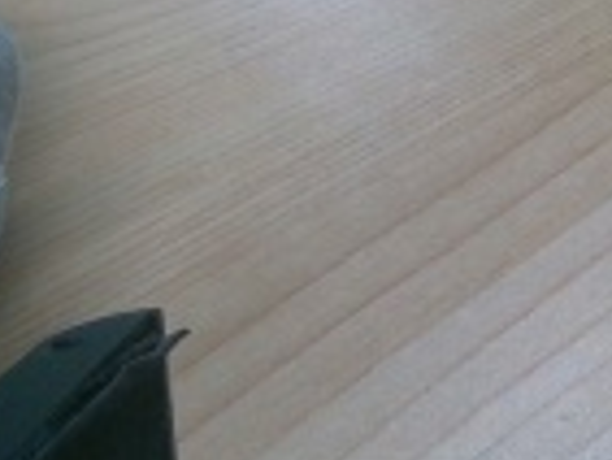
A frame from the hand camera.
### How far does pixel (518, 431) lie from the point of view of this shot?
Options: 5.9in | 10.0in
5.9in

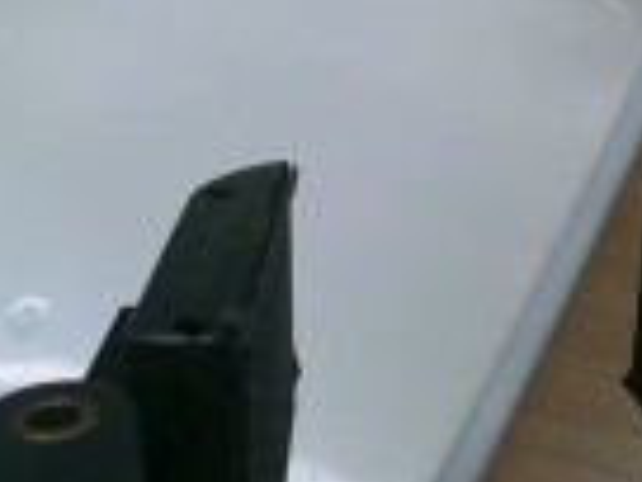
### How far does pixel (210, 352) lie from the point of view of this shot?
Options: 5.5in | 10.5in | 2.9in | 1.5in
2.9in

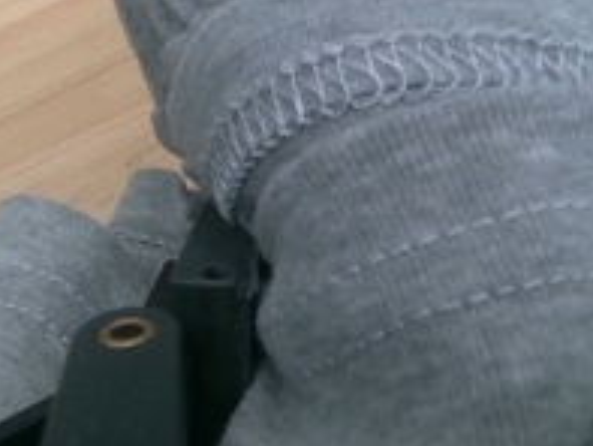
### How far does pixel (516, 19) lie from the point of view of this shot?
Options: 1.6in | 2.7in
2.7in

